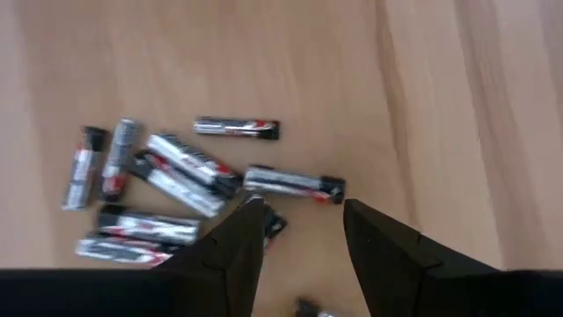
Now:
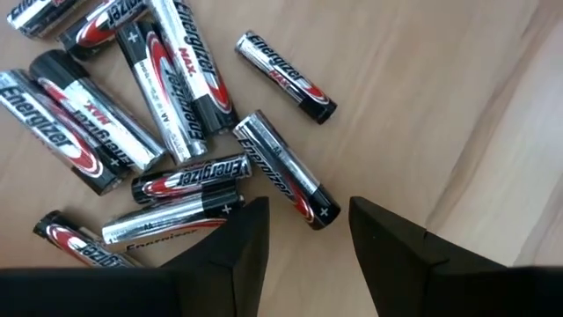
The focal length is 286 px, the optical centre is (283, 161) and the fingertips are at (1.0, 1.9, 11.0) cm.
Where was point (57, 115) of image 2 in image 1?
[124, 243]
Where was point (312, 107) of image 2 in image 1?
[265, 134]
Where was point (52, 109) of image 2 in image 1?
[119, 241]
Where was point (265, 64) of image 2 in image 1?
[219, 130]
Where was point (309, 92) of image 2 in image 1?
[257, 127]
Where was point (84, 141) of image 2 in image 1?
[148, 247]
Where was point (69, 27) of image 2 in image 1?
[98, 188]
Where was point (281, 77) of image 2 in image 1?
[233, 131]
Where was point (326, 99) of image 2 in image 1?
[270, 123]
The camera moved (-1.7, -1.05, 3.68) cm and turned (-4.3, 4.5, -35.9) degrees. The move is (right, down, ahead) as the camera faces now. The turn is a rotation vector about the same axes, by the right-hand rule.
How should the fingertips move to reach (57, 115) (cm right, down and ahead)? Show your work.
In image 1: (124, 243)
Lens distortion: small
Without the rotation = (124, 243) rotated by (4.3, -4.5, 35.9) degrees = (83, 105)
Shift in x = 83 − 57 = 26 px
Pixels from centre = 83 − 283 = -200 px
Depth = (focal length × move right − pixels from centre × move ahead) / shift = (286 × (-1.7) − (-200) × 3.68) / 26 = (-486.2 − (-736)) / 26 = 249.8 / 26 = 9.6 cm
Right of the camera = (x − centre x) × depth / focal length = (57 − 283) × 9.6 / 286 = -7.6 cm
Down from the camera = (y − centre y) × depth / focal length = (115 − 161) × 9.6 / 286 = -1.5 cm
Offset = (right, down, depth) − fingertips = (-7.6, -1.5, 9.6) − (1.0, 1.9, 11.0) = (-8.6, -3.4, -1.4) cm
If I closed now, would that point be between the fingertips? no
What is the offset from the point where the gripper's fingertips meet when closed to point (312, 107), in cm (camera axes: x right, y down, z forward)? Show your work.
In image 1: (265, 134)
Lens distortion: small
Without the rotation = (265, 134) rotated by (4.3, -4.5, 35.9) degrees = (270, 101)
Shift in x = 270 − 312 = -42 px
Pixels from centre = 270 − 283 = -13 px
Depth = (focal length × move right − pixels from centre × move ahead) / shift = (286 × (-1.7) − (-13) × 3.68) / (-42) = (-486.2 − (-47.84)) / (-42) = -438.36 / (-42) = 10.4 cm
Right of the camera = (x − centre x) × depth / focal length = (312 − 283) × 10.4 / 286 = 1.1 cm
Down from the camera = (y − centre y) × depth / focal length = (107 − 161) × 10.4 / 286 = -2.0 cm
Offset = (right, down, depth) − fingertips = (1.1, -2.0, 10.4) − (1.0, 1.9, 11.0) = (0.1, -3.9, -0.6) cm
If I closed now, would that point be between the fingertips? no
